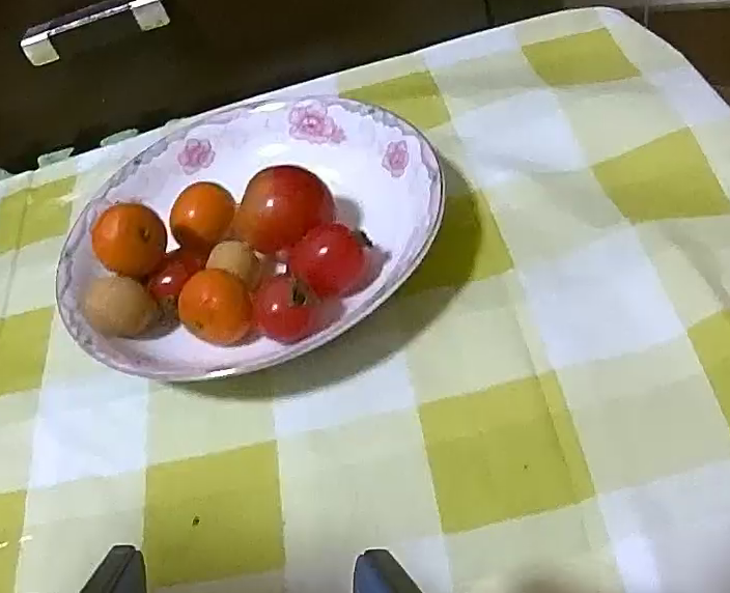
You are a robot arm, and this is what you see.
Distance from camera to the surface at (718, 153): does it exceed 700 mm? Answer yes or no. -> No.
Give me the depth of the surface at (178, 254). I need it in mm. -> 338
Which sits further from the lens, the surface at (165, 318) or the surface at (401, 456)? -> surface at (165, 318)
